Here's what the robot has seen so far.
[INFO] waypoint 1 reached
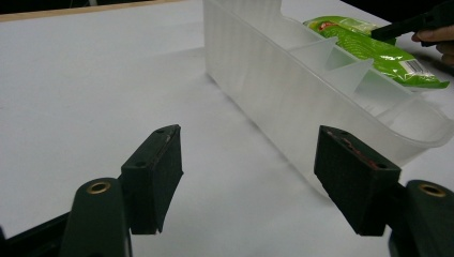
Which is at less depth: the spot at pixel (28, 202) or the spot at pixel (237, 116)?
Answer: the spot at pixel (28, 202)
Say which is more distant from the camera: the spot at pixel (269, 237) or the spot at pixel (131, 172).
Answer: the spot at pixel (269, 237)
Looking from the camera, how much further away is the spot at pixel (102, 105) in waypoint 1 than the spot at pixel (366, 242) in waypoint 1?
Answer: 0.056 metres
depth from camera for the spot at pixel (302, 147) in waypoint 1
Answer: 0.188 metres
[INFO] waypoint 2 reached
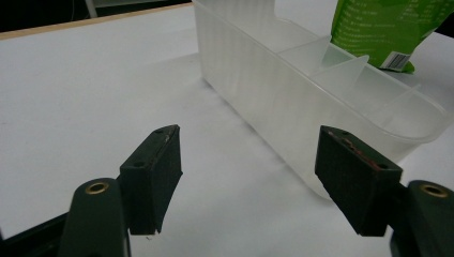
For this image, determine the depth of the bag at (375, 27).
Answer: 0.303 metres
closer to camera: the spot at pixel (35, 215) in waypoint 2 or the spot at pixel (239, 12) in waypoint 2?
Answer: the spot at pixel (35, 215) in waypoint 2
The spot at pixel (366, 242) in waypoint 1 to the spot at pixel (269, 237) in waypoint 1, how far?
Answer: 0.076 metres
